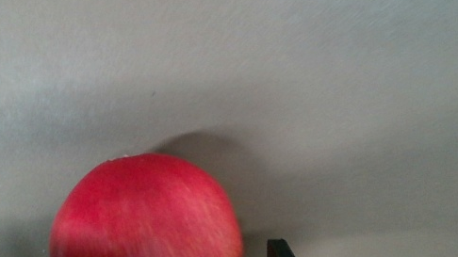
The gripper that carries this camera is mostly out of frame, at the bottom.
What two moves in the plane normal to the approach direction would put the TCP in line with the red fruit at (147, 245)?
The move is 0.1 inches to the left and 0.8 inches up.
